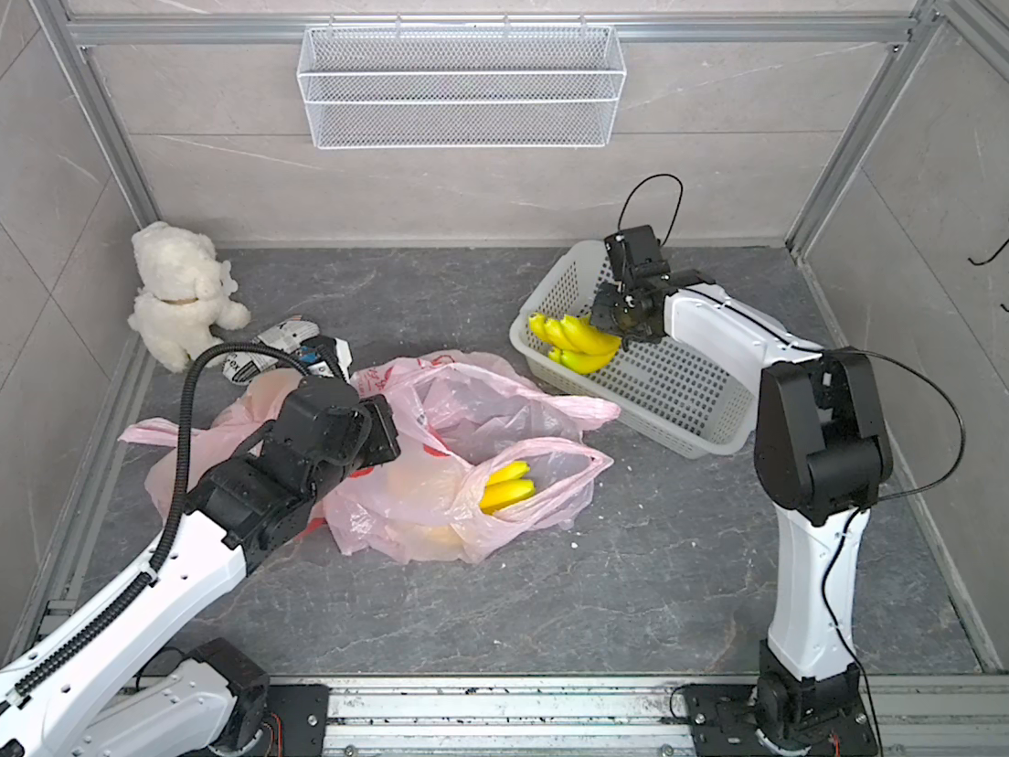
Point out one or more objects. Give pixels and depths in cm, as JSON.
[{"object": "white teddy bear", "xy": [185, 305], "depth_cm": 99.7}, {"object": "aluminium base rail", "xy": [431, 745], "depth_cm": 74.2}]
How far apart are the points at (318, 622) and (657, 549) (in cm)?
44.4
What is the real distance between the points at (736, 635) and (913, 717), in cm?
20.1
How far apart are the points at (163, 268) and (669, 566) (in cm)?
79.5
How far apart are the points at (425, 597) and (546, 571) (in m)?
0.159
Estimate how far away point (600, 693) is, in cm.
78.0
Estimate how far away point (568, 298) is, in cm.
110.0
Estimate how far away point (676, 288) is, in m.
0.741
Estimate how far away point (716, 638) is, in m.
0.810
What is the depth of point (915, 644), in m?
0.804
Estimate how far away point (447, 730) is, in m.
0.747
